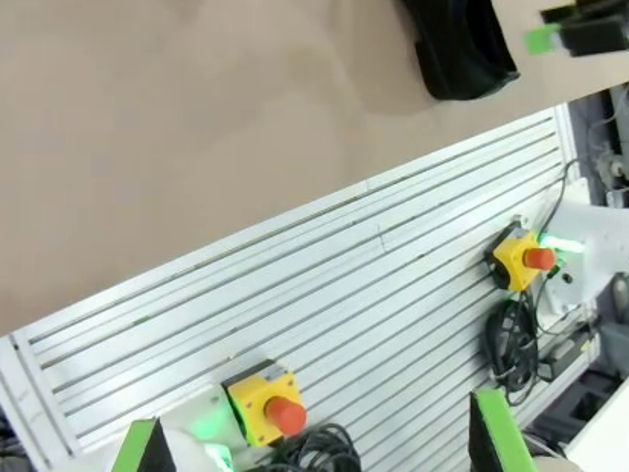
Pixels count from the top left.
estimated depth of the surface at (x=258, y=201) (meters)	0.51
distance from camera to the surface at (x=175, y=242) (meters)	0.47
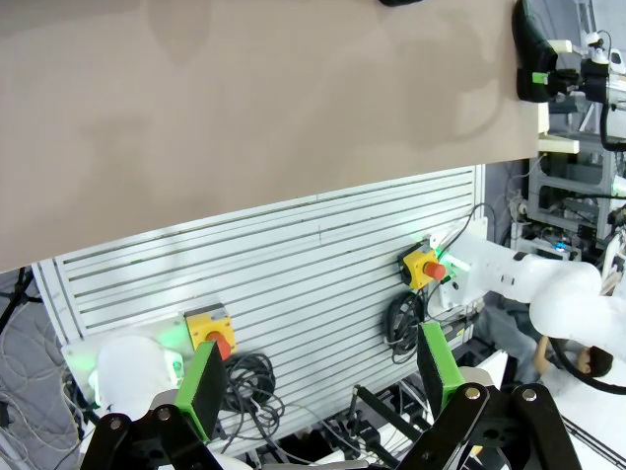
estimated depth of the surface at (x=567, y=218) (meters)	2.08
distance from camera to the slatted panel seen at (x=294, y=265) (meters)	0.69
